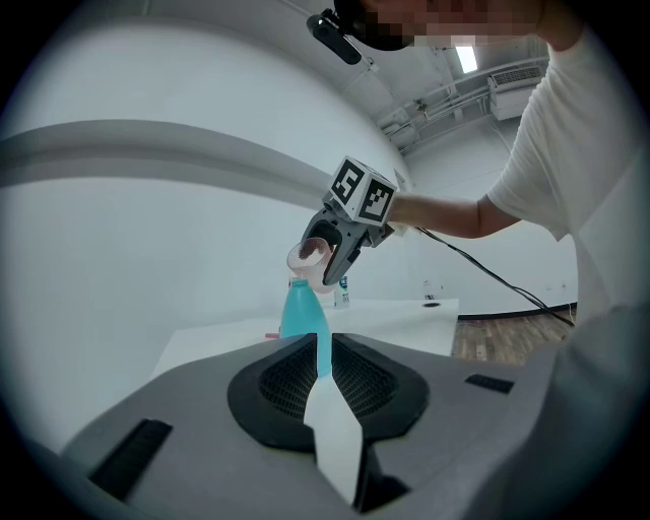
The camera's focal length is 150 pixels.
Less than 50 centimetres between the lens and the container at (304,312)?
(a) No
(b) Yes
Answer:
(b)
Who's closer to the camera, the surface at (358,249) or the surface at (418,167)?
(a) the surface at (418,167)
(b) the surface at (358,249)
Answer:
(b)
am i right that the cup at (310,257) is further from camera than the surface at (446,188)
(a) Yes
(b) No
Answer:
(b)
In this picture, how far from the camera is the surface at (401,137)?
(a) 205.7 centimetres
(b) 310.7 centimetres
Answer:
(a)
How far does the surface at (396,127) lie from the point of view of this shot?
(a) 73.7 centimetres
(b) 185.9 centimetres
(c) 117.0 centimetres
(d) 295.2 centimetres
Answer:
(b)
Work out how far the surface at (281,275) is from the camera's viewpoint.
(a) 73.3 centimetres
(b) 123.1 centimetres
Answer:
(a)
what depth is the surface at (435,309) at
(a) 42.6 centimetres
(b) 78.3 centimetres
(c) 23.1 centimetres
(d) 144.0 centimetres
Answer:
(a)
